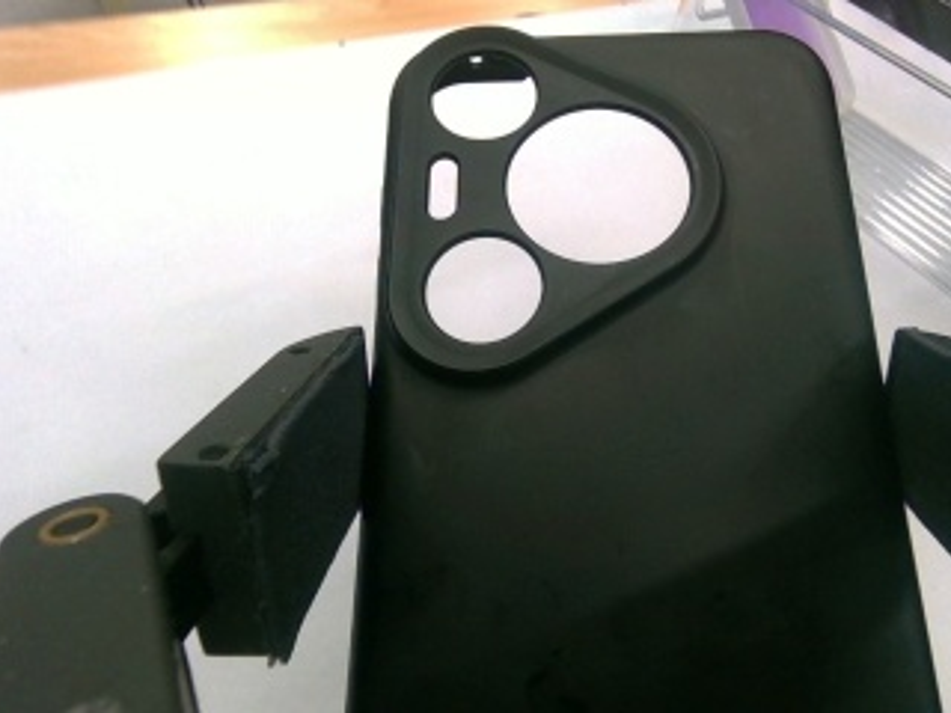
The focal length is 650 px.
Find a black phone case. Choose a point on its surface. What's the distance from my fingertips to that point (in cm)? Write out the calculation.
Where the fingertips would meet: at (617, 393), depth ≈ 11.2 cm
Black phone case: at (634, 536), depth ≈ 7.7 cm
Ahead = object depth − fingertip depth = 7.7 − 11.2 = -3.5 cm
Right of the fingertips ≈ -0.1 cm
Down from the fingertips ≈ 1.5 cm
Straight-line distance = √(ahead² + right² + down²) = √((-3.5)² + (-0.1)² + 1.5²) = 3.8 cm
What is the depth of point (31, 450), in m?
0.18
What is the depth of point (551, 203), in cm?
29.1
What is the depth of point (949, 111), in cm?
40.2
